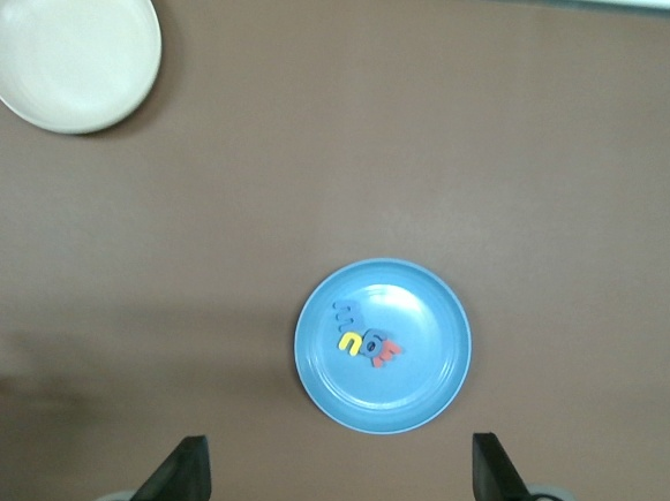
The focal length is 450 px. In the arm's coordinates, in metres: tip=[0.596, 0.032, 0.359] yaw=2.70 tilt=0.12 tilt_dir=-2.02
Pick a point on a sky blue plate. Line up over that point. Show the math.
Sky blue plate: pixel (383, 334)
Going straight down, the gripper lands at: (359, 331)
Gap right in the image ≈ 0.028 m
Gap up in the image ≈ -0.003 m
Image right, in the arm's axes = (cos(yaw), sin(yaw)) = (cos(2.70), sin(2.70)) = (-0.904, 0.427)
Image up, in the arm's axes = (-sin(yaw), cos(yaw)) = (-0.427, -0.904)
Move = gap right * image right + gap up * image up = 0.028 * (-0.904, 0.427) + (-0.003) * (-0.427, -0.904) = (-0.024, 0.015) m
Goal = tip + move = (0.596, 0.032) + (-0.024, 0.015) = (0.572, 0.047) m
Distance to move = sqrt((-0.024)^2 + 0.015^2) = 0.028 m
Lined up before the move (within 0.02 m)? 0.028 >= 0.02, so no
